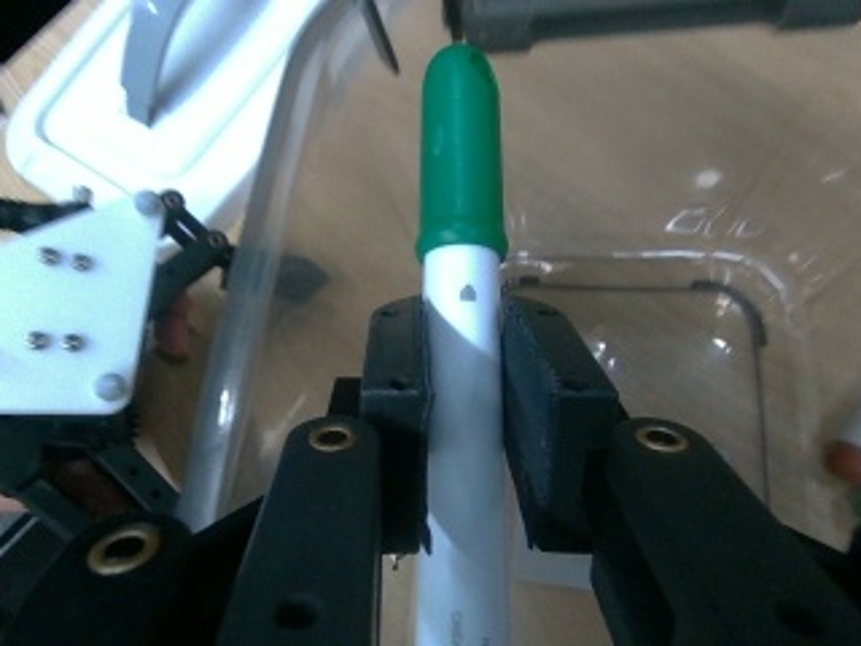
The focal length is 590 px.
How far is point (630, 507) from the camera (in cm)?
6.4
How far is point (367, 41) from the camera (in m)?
0.142
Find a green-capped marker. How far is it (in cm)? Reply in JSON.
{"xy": [458, 87], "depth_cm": 12.4}
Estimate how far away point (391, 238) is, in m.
0.265
